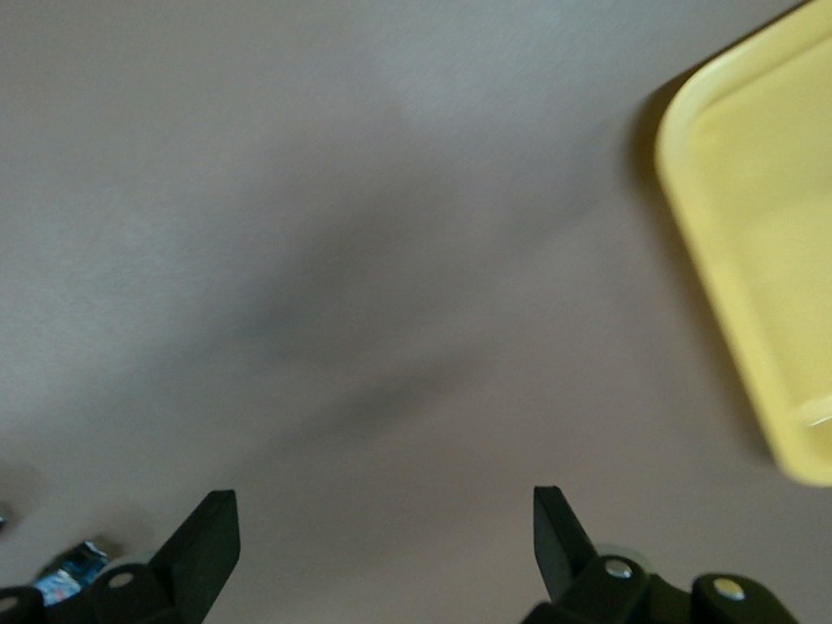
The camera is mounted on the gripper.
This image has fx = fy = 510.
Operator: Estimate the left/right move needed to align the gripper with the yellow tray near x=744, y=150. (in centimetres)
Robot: right 18.0
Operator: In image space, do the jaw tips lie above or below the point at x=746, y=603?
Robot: above
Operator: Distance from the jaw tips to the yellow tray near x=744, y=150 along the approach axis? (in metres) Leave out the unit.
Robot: 0.109
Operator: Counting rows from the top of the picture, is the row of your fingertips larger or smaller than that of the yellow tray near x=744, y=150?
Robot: larger
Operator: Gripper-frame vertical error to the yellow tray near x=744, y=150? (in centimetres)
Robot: up 13.3
